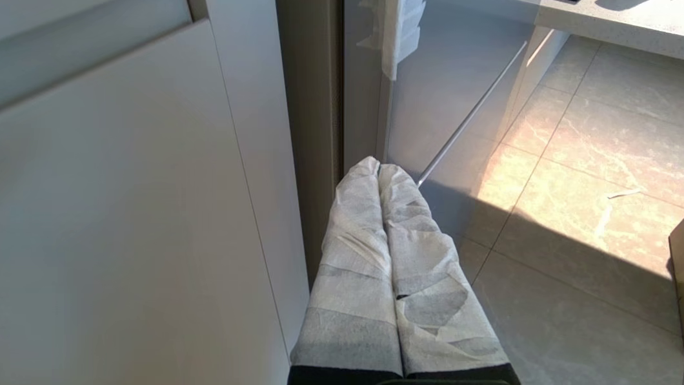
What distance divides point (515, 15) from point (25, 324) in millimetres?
671

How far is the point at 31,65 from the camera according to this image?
8.32 inches

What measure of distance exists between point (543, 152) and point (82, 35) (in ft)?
5.784

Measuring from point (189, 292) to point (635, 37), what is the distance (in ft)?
2.782

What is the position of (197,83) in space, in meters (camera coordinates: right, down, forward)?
(-0.098, -0.074, 0.285)

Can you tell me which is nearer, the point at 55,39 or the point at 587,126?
the point at 55,39

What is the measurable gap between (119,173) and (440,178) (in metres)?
0.463

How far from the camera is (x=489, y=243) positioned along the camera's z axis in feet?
4.576

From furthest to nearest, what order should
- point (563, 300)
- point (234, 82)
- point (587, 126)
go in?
point (587, 126) > point (563, 300) > point (234, 82)

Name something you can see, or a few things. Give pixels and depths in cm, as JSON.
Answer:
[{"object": "silver-grey fridge doors", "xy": [444, 105], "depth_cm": 49.7}]

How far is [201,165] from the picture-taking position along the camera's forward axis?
12.62 inches

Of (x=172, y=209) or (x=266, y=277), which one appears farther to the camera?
(x=266, y=277)

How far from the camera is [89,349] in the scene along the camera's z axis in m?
0.296

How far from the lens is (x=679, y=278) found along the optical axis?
1249 mm

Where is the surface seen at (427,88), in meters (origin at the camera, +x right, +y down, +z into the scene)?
(0.085, -0.104, 0.422)

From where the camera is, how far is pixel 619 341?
116.5cm

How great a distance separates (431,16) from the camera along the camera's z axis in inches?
13.96

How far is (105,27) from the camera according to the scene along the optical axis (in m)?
0.234
